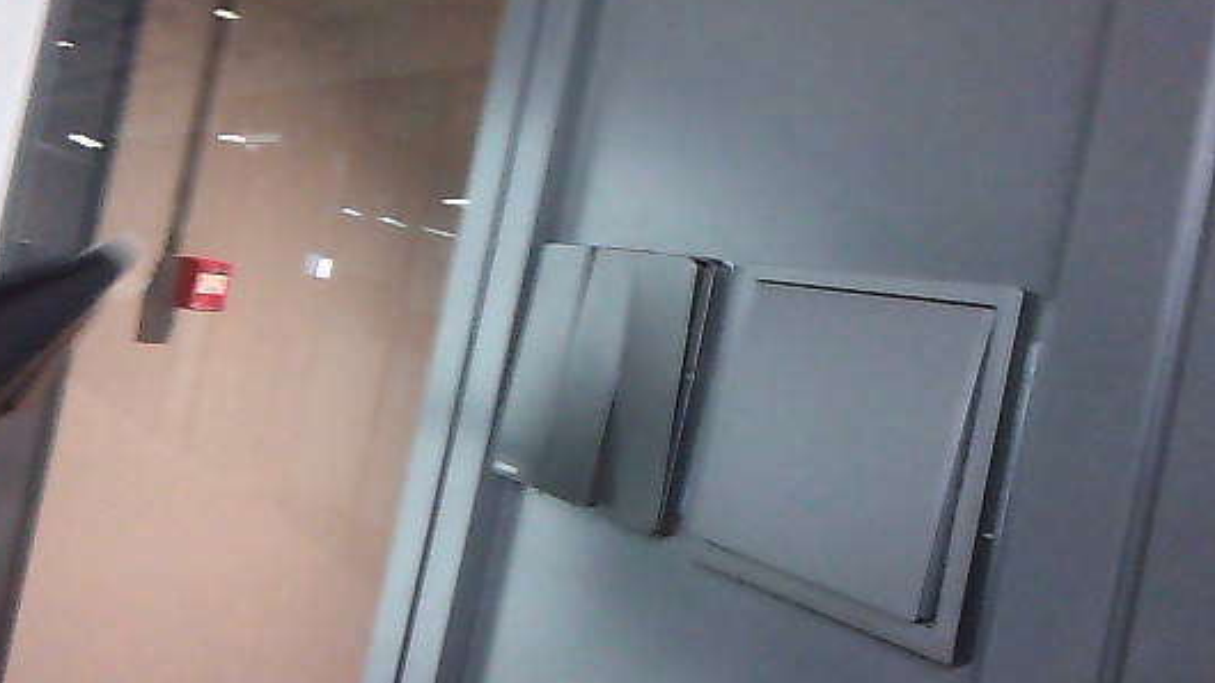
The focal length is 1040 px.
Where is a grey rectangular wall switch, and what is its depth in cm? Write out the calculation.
Location: (755, 441)
Opposite edges: (812, 607), (877, 283)
Size in the image = sqrt((877 - 812)^2 + (607 - 283)^2) = 330 px
True size ≈ 8.6 cm
Depth = focal length * true size / size in the image = 1040 * 8.6 / 330 = 27.1 cm
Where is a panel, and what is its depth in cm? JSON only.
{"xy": [863, 40], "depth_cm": 30.4}
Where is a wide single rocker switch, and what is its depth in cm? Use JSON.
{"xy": [849, 450], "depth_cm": 26.7}
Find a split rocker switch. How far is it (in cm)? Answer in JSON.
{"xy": [597, 367], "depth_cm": 34.8}
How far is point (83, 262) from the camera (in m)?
0.387
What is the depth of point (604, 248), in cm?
36.0
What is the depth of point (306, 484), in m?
2.108
